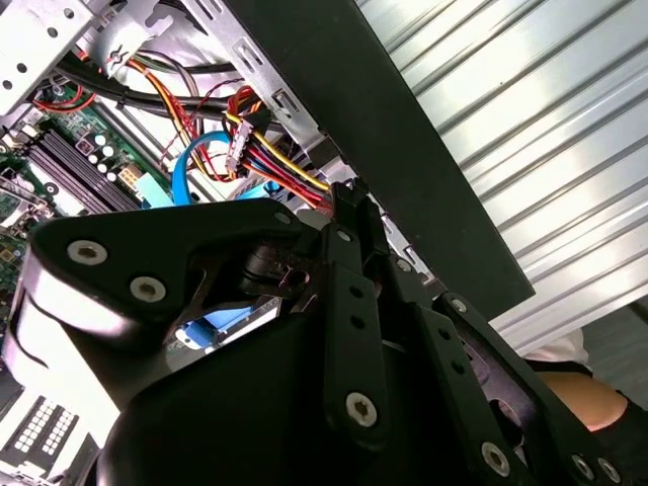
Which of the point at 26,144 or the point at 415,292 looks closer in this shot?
the point at 415,292

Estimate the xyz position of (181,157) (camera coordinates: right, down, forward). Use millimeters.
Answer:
(-59, -35, 167)

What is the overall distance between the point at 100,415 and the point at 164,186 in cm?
29.0

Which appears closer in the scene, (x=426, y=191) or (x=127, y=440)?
(x=127, y=440)

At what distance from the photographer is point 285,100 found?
0.513 feet

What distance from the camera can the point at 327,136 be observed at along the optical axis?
0.533 feet

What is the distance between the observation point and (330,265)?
101mm

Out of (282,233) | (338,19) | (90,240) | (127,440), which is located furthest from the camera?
(338,19)

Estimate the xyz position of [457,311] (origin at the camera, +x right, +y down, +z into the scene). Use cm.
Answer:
(3.9, 2.0, 11.6)

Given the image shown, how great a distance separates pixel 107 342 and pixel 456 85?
0.32m

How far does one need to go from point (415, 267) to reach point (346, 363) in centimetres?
13.3

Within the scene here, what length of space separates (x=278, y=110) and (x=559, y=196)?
31.6 centimetres

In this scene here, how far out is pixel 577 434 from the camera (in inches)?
3.43

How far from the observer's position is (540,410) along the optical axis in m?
0.09

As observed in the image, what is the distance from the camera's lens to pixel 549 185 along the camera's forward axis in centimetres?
36.2

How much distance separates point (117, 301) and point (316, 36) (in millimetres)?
117

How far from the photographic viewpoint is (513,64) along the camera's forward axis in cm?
30.9

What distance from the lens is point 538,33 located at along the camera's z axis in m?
0.30

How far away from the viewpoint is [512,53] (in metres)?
0.30

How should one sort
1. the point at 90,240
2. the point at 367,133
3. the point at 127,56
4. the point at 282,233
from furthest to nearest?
the point at 127,56
the point at 367,133
the point at 282,233
the point at 90,240

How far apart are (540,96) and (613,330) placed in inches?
48.51

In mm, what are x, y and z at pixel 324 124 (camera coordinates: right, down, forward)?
(1, -46, 157)

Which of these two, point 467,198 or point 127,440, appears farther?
point 467,198
